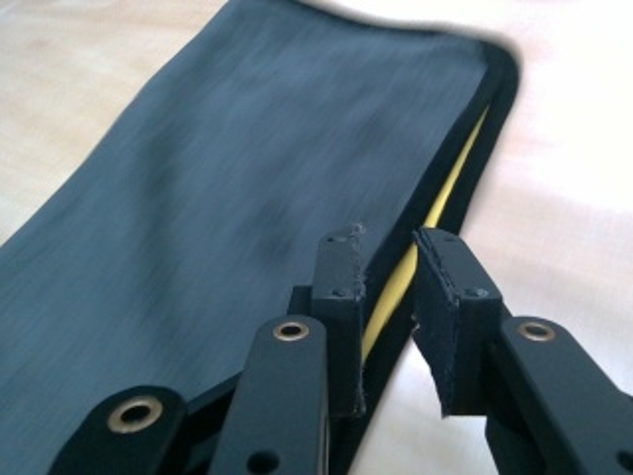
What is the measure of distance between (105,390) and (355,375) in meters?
0.130

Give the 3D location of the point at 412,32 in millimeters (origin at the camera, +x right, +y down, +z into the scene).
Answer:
(57, -121, 249)

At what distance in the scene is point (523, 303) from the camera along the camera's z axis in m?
0.146

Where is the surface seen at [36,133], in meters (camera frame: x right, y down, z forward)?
(-0.178, -0.066, 0.290)

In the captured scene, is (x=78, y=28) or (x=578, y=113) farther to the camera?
(x=78, y=28)

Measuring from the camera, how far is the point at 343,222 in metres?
0.186

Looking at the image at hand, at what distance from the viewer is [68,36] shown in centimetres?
35.9

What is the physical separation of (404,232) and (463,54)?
0.119 metres

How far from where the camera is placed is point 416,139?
0.662ft

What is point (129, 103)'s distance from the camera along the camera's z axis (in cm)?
28.1

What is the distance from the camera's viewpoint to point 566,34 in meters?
0.216

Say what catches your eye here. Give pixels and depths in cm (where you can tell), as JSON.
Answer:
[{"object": "cloth", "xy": [232, 179], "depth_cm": 21.9}, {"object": "yellow strip", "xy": [430, 224]}]

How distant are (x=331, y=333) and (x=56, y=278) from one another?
0.182m

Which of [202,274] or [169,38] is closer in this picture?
[202,274]

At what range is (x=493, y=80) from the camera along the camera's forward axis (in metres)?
0.210

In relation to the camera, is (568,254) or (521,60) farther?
(521,60)

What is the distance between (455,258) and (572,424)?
41mm

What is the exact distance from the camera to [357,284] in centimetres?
8.1
